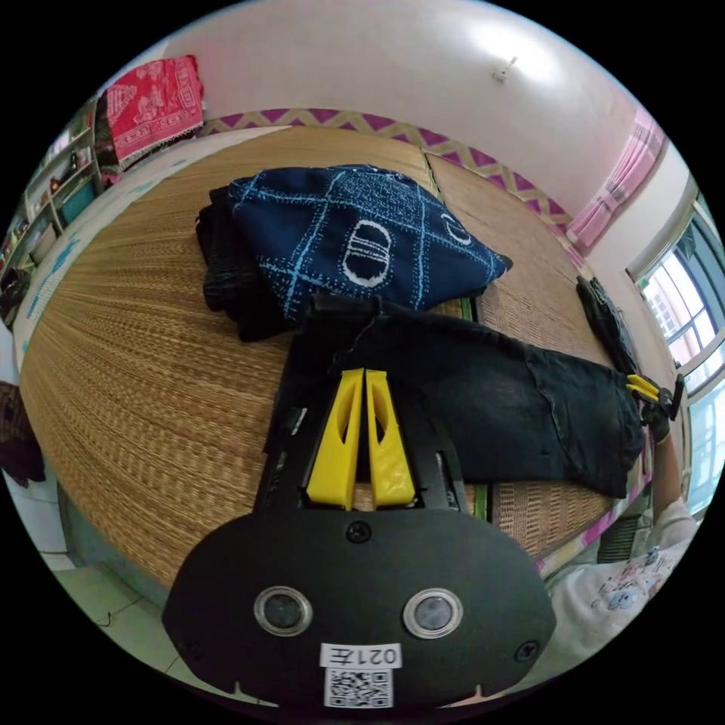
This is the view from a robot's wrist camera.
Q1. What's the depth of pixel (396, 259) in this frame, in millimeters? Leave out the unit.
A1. 204

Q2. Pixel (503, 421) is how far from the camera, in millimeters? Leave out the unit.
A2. 220

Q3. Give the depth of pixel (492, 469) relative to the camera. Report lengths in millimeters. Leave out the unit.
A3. 195

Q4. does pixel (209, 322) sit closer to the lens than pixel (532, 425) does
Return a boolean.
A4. true

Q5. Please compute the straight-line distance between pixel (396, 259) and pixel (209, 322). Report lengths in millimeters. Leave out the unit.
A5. 210

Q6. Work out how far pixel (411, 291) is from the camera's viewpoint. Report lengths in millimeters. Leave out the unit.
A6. 203

